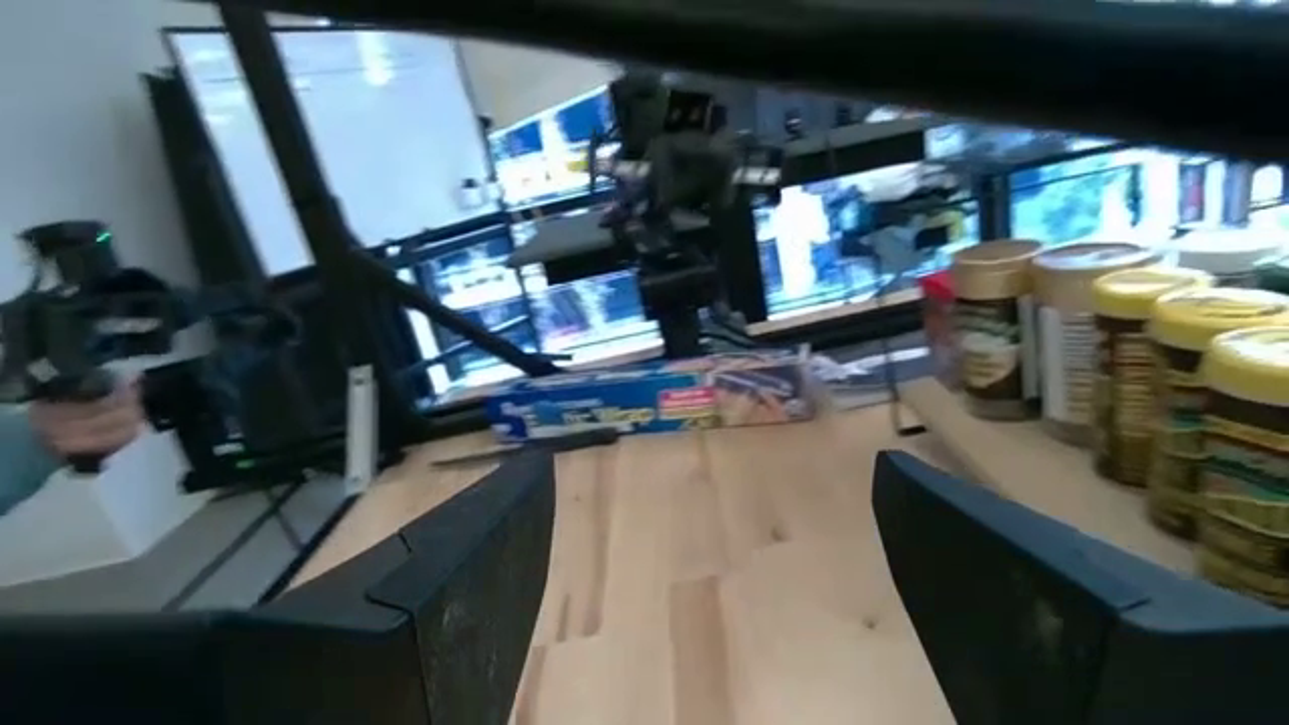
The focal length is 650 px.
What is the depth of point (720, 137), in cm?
59.3
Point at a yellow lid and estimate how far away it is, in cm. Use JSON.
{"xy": [1197, 313], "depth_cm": 26.9}
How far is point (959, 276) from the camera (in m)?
0.43
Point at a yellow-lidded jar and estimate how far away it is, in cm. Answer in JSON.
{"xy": [1124, 291], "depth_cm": 31.7}
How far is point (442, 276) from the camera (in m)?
2.99
